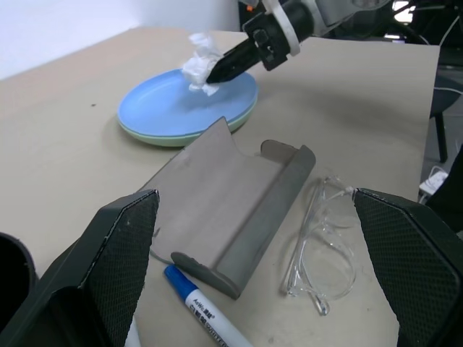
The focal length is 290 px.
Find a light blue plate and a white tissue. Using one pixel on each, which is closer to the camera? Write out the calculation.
Light blue plate: pixel (161, 113), depth ≈ 40.8 cm
White tissue: pixel (197, 69), depth ≈ 34.8 cm
Comparison: 34.8 < 40.8
Answer: white tissue
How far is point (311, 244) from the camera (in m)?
0.231
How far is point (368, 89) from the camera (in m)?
0.421
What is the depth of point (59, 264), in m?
0.061
